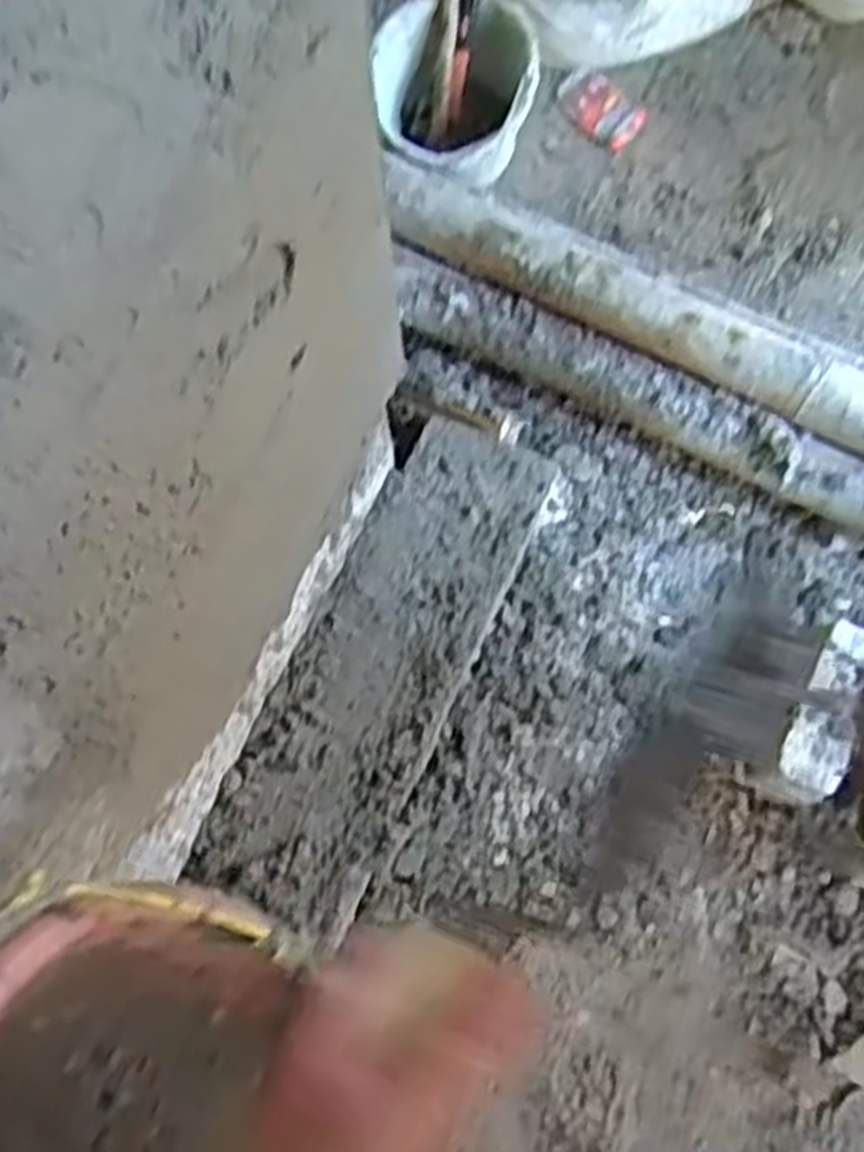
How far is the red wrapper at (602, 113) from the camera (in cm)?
159.6
